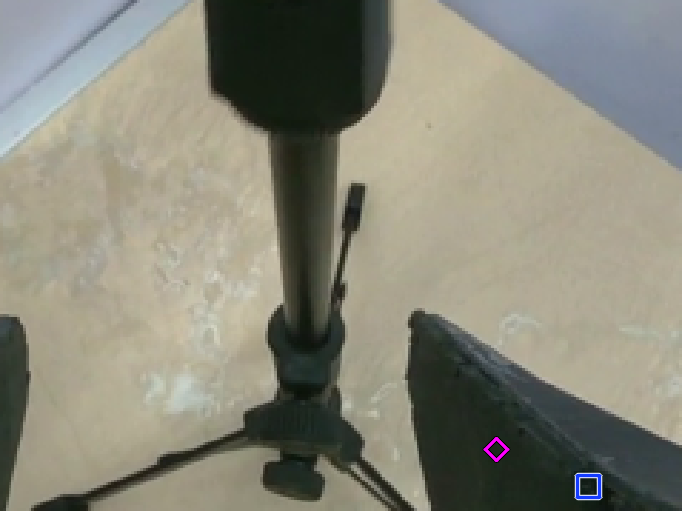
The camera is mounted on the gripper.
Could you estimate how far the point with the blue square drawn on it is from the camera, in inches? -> 3.2 in
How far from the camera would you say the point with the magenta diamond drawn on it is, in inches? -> 4.1 in
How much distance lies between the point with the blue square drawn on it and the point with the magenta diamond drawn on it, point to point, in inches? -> 0.9 in
